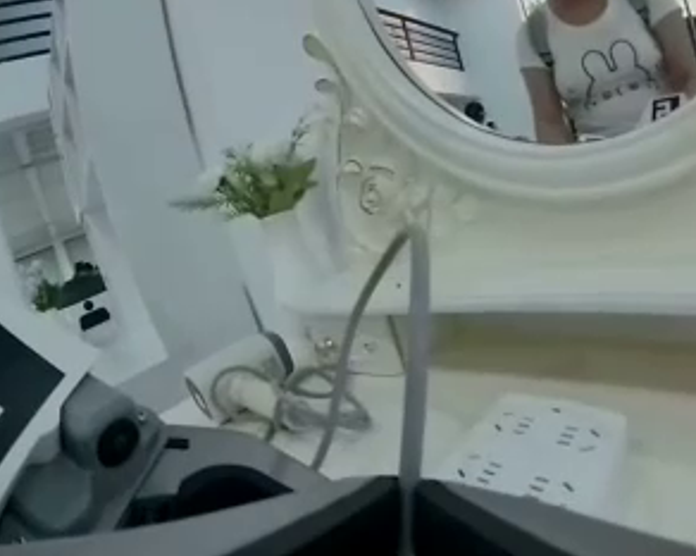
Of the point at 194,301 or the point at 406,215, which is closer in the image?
the point at 406,215

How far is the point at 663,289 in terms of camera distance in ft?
0.558

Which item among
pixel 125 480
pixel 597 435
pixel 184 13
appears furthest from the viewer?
pixel 184 13

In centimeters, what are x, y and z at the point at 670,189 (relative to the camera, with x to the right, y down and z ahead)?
(25.2, -7.5, 21.4)

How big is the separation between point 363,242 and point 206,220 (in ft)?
1.844

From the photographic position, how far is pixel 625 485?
0.152 meters

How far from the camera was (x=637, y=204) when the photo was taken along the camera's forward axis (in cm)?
23.8

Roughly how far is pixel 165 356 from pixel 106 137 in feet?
1.717

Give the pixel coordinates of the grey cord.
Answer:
(411,375)

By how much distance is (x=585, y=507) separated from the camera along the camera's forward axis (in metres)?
0.127

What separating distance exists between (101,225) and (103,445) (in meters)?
1.475

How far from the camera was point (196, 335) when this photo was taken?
0.870 m

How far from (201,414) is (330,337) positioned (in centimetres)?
18.6

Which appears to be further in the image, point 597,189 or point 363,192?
point 363,192

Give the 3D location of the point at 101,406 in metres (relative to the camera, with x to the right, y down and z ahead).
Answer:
(-0.086, 0.043, 0.111)

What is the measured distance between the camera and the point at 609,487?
0.427 ft

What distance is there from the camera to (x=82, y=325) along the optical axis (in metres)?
1.699

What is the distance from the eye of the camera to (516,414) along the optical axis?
21.0 centimetres
